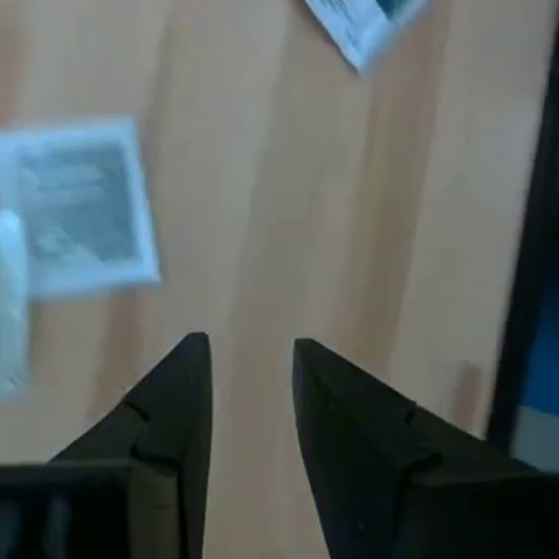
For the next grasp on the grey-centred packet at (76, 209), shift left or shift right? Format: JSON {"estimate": "left"}
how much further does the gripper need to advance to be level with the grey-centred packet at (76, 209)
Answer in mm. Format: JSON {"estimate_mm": 82}
